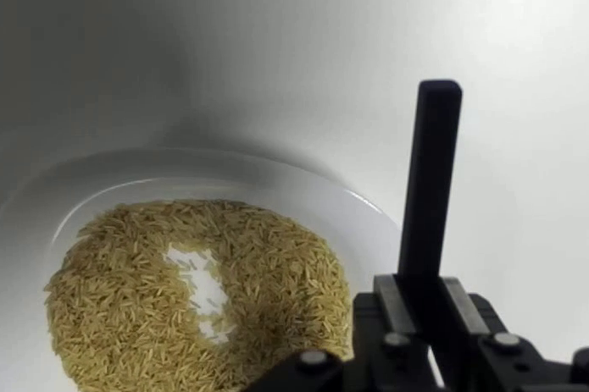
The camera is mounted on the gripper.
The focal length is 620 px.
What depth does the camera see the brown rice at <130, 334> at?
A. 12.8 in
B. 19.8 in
A.
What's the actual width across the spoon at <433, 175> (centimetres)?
1.1 cm.
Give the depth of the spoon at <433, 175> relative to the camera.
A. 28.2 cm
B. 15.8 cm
B.
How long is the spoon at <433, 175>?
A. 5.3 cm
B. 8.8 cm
A.
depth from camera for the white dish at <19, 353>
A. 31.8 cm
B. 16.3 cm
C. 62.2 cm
A.
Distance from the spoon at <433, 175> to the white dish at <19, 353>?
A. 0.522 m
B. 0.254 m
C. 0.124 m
B.
